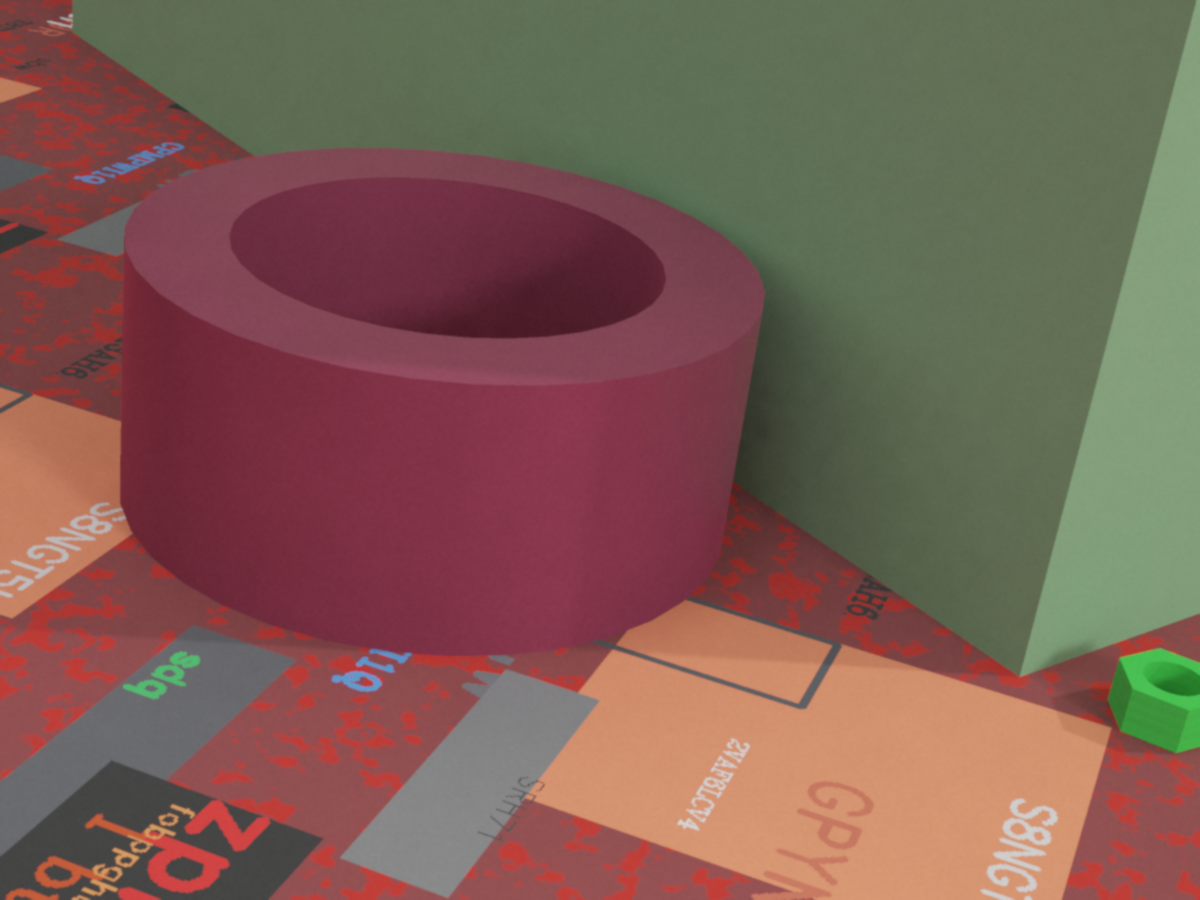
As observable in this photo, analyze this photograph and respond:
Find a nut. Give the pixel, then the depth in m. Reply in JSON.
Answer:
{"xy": [1158, 699], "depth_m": 0.309}

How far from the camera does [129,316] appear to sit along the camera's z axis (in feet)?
1.048

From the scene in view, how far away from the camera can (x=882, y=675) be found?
0.321 metres

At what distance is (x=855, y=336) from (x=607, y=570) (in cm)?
6.7

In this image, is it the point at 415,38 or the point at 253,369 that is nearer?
the point at 253,369

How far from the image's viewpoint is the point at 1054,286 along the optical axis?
0.305 m

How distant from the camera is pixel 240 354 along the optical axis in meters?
0.294

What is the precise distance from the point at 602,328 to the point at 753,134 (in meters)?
0.063

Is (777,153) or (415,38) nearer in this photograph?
(777,153)

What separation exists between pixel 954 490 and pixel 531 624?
0.077 m

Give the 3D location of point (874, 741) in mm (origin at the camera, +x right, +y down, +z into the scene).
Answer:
(43, 46, 303)

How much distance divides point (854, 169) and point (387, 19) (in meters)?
0.157

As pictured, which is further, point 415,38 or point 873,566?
point 415,38

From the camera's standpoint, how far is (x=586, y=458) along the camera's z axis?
0.986 ft

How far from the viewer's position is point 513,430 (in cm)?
29.3

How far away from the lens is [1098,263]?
0.977ft

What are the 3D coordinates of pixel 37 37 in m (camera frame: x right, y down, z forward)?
(-0.172, -0.126, 0.592)

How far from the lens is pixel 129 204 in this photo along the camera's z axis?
1.553 ft
